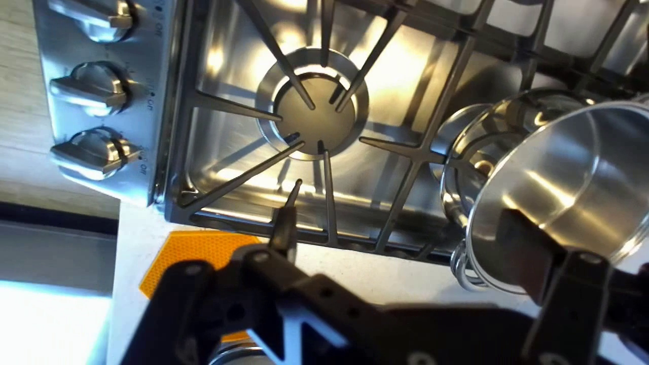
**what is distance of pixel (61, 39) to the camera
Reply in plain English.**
The camera is separated from pixel (61, 39) by 34.5 centimeters.

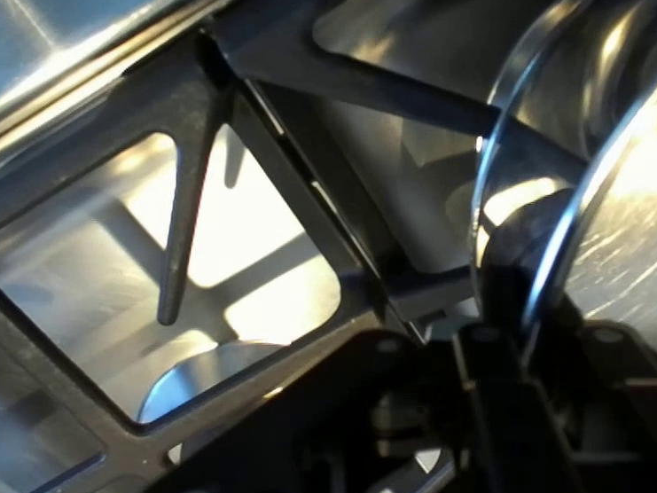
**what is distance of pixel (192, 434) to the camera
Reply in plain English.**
The camera is separated from pixel (192, 434) by 25.4 centimeters.

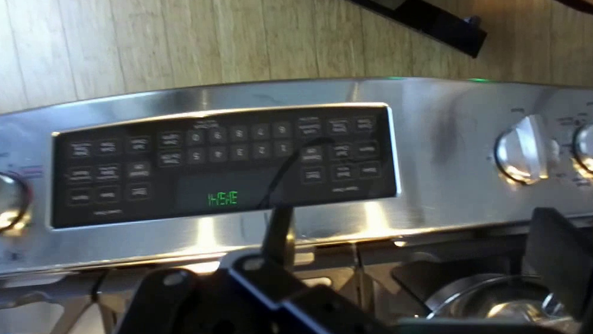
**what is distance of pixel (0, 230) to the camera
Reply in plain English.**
The camera is separated from pixel (0, 230) by 37.6 centimeters.

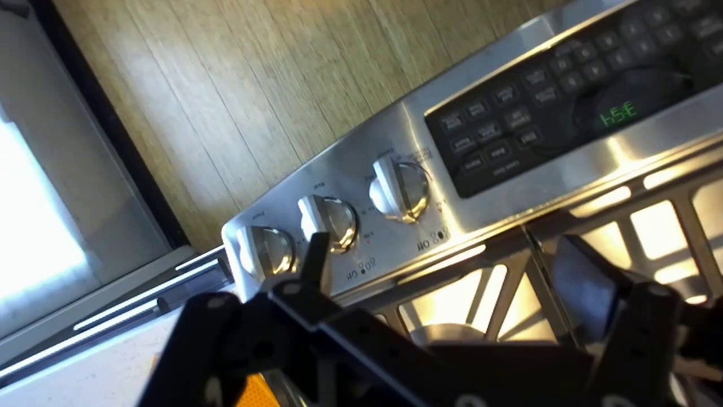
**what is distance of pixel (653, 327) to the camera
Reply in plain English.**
The camera is separated from pixel (653, 327) by 9.3 centimeters.

